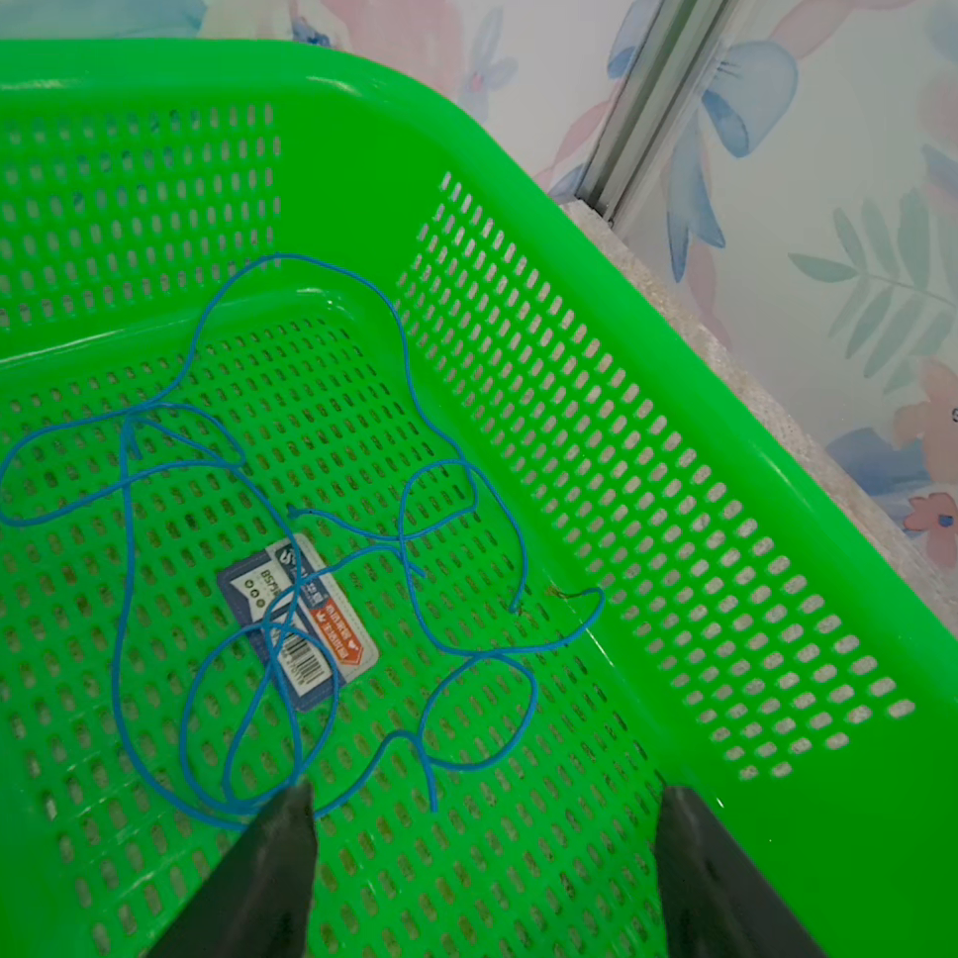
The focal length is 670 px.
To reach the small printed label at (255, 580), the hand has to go left.
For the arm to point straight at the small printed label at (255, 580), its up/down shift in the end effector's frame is 62 mm down.
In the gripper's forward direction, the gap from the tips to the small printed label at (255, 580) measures 128 mm.
